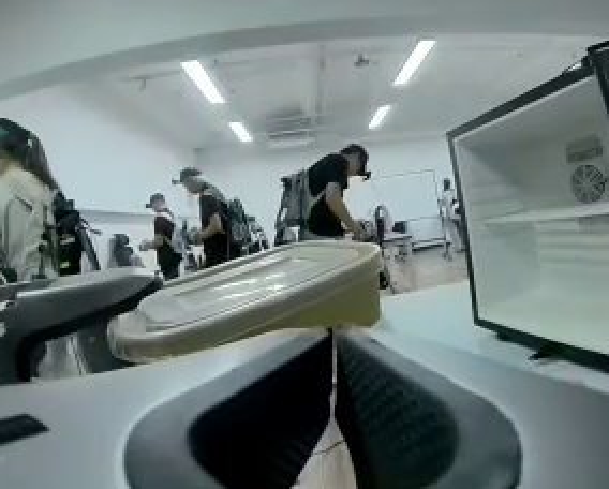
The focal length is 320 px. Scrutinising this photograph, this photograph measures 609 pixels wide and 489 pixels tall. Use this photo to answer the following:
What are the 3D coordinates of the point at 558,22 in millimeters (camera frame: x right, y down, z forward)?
(1601, -1315, 1355)

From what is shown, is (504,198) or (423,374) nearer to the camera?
(423,374)

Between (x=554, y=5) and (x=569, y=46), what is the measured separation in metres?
1.981

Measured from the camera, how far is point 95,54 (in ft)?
4.793

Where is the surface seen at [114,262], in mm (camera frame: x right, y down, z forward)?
(-2257, 290, 3714)

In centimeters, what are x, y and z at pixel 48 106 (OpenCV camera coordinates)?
(-267.3, -125.4, 269.5)

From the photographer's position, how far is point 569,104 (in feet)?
1.298

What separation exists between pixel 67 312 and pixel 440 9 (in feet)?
6.557

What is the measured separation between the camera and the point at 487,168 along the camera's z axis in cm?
65.6

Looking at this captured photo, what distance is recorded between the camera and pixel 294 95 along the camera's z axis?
4054 mm

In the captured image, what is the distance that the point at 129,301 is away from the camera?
0.569 feet

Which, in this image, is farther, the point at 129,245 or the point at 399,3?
the point at 129,245

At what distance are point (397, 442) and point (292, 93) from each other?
4409mm

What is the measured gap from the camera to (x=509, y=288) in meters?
0.674

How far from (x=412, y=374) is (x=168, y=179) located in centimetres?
515.3

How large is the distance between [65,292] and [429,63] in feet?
13.305

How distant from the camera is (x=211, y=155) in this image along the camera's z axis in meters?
4.685

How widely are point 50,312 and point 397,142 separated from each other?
4.816 m

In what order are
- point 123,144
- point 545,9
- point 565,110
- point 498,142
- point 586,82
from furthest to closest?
point 123,144 → point 545,9 → point 498,142 → point 565,110 → point 586,82

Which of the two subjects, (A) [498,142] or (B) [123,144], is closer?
(A) [498,142]

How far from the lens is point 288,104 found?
13.970ft

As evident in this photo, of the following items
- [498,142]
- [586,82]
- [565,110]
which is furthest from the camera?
[498,142]

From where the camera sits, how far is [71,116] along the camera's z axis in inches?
118.84
